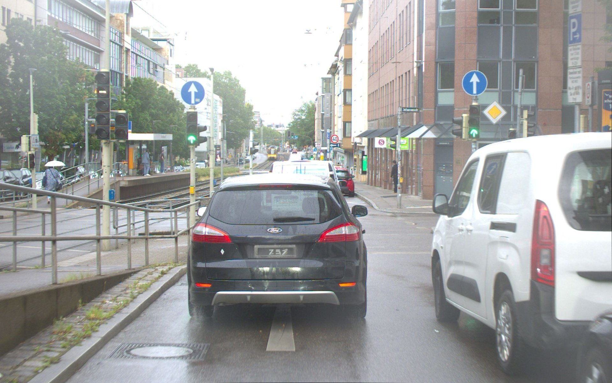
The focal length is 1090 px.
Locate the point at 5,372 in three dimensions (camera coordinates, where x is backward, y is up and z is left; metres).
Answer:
(-7.51, -1.26, 2.05)

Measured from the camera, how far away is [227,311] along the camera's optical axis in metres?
10.0

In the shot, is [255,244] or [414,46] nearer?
[255,244]

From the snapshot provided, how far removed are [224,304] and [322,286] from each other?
0.92m

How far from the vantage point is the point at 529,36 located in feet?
149

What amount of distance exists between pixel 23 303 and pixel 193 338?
1842mm

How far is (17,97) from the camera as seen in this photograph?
69.7 meters

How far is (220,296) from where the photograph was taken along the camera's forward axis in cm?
1002

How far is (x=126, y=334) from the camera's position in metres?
10.2

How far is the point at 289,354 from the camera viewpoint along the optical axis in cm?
947

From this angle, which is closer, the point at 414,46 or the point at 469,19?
the point at 469,19

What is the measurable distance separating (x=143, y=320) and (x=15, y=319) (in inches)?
103

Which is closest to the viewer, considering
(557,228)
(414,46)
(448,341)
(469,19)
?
(557,228)

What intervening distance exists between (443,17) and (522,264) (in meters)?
39.5

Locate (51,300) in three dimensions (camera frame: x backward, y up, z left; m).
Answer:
(-9.62, -0.98, 2.22)

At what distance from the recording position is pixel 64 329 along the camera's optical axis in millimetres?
9425

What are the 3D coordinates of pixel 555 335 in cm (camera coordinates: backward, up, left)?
(-737, -99, -170)

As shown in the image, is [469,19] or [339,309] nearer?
[339,309]

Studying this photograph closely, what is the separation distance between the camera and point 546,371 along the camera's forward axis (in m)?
7.86

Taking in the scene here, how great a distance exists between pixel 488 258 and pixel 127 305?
420cm

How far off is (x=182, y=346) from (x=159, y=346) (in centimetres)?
21

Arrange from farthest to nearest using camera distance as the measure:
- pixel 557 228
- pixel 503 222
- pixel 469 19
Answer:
1. pixel 469 19
2. pixel 503 222
3. pixel 557 228

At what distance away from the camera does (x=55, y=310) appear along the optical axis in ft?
32.0
